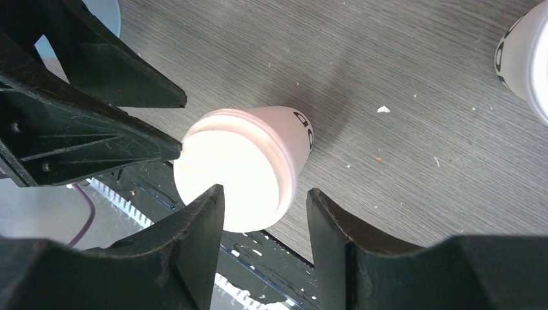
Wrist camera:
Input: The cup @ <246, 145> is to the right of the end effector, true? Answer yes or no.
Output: No.
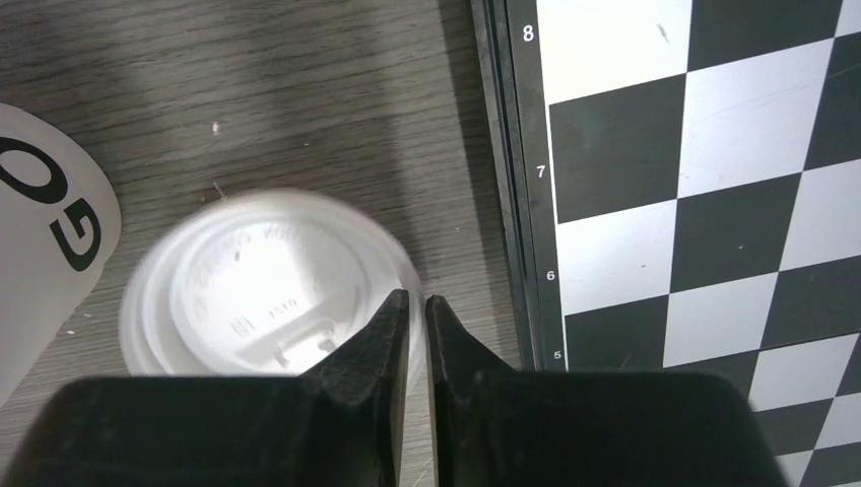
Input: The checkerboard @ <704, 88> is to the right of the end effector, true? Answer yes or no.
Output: Yes.
